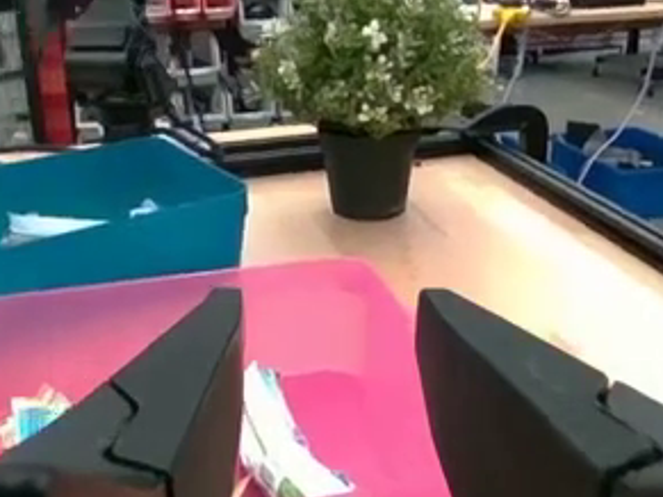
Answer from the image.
1. Please report the distance between the lens and the point at (x=238, y=491).
about 30.9cm
2. In this picture, how far from the camera is the point at (x=301, y=274)?
about 40.8cm
3. Checking: how far is the point at (x=247, y=468) from my camera right now?
about 33.1cm
4. Let me know the depth of the point at (x=288, y=359).
about 42.6cm
5. How far away from the viewer does the point at (x=112, y=400) sit?
about 6.9cm
6. Work out how far the point at (x=418, y=192) is from the camera's viewpoint.
about 70.1cm
7. So how far away from us is the point at (x=365, y=313) in this picture?
about 41.2cm
